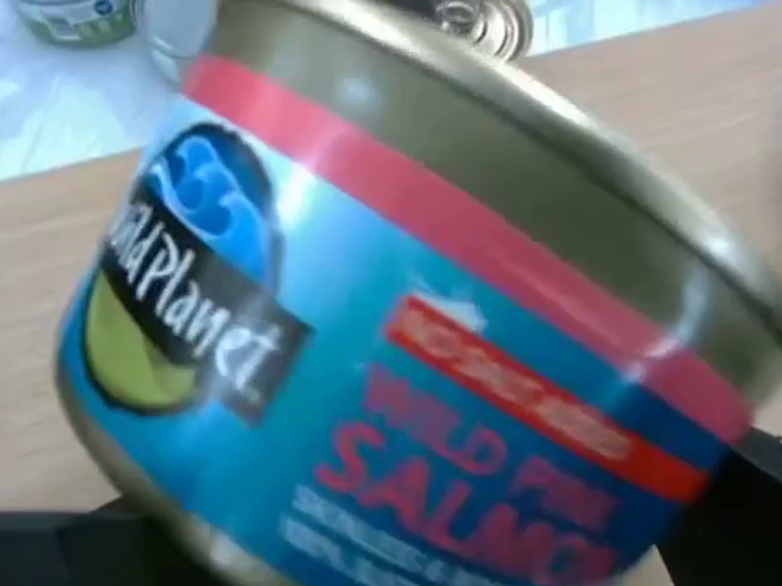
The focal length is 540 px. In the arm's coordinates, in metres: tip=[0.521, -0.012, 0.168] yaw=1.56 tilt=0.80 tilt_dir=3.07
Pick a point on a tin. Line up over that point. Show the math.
Tin: pixel (433, 343)
Spot straight below the gripper: (486, 398)
Offset right in the image ≈ -0.015 m
Offset up in the image ≈ -0.010 m (measured in the arm's xy plane; from this camera angle, the point appears above the landing spot)
Image right, in the arm's axes = (cos(yaw), sin(yaw)) = (cos(1.56), sin(1.56)) = (0.011, 1.000)
Image up, in the arm's axes = (-sin(yaw), cos(yaw)) = (-1.000, 0.011)
Move = offset right × image right + offset up × image up = -0.015 × (0.011, 1.000) + (-0.010) × (-1.000, 0.011) = (0.010, -0.015) m
New position = tip + move = (0.521, -0.012) + (0.010, -0.015) = (0.531, -0.027) m
Length of the move = √(0.010² + (-0.015)²) = 0.018 m
Lined up before the move (within 0.02 m)? 0.018 < 0.02, so yes
